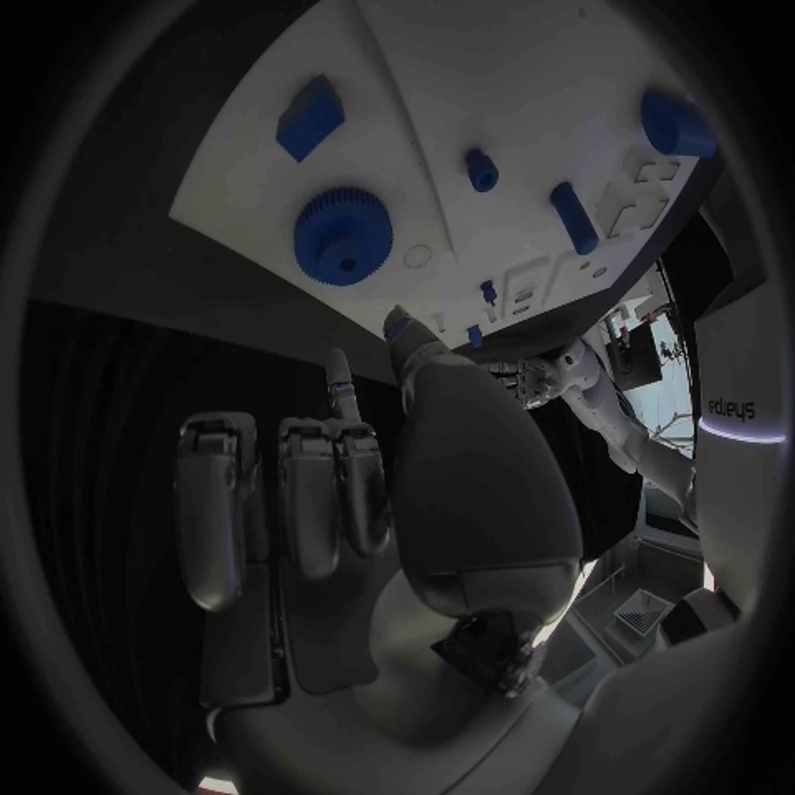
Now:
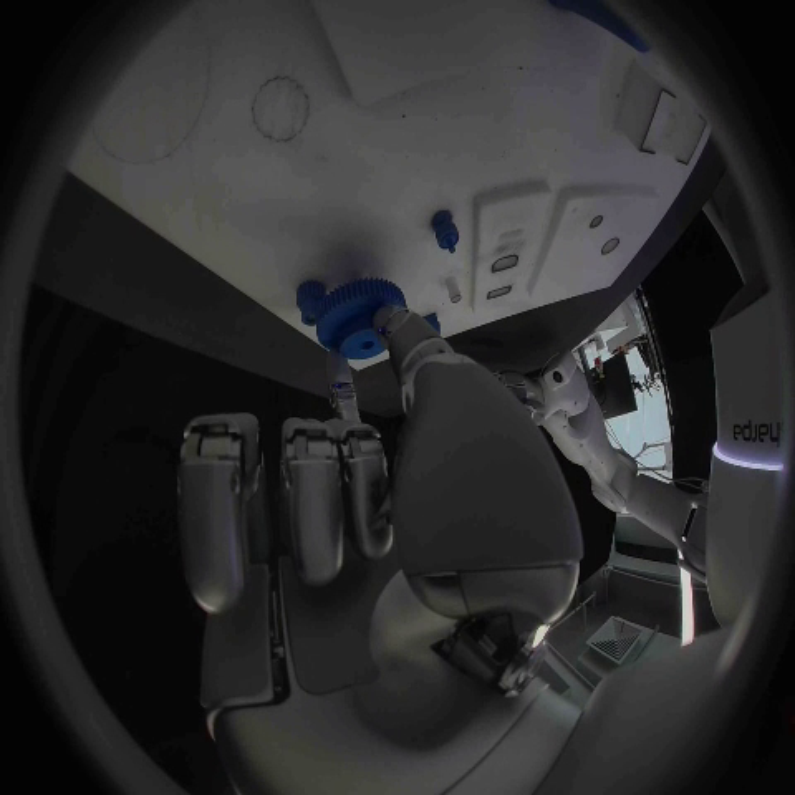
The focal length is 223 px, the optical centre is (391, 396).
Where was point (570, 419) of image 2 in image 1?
[584, 392]
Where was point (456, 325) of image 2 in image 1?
[492, 328]
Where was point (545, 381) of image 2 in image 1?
[560, 363]
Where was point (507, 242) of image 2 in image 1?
[525, 289]
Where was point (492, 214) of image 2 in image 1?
[515, 281]
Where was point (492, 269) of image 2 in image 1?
[516, 301]
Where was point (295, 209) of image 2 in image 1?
[411, 291]
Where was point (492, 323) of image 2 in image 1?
[517, 323]
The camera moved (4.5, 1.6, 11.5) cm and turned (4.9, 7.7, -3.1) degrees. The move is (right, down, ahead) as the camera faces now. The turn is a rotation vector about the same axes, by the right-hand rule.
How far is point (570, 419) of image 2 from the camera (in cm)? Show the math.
Match in image 1: (584, 392)
Lens distortion: too large to triangulate
Depth by eye ≈ 31.5 cm
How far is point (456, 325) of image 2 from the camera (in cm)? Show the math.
Match in image 1: (492, 328)
Lens distortion: too large to triangulate
Depth by eye ≈ 25.6 cm
